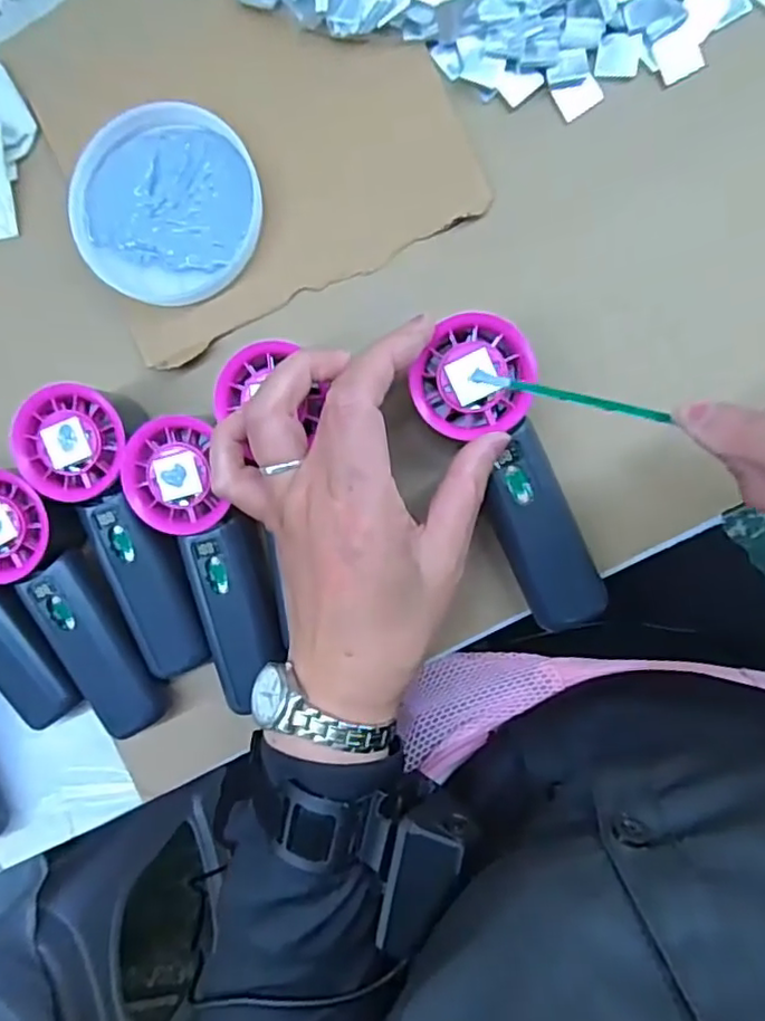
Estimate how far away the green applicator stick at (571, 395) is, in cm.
27.0
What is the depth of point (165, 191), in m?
0.36
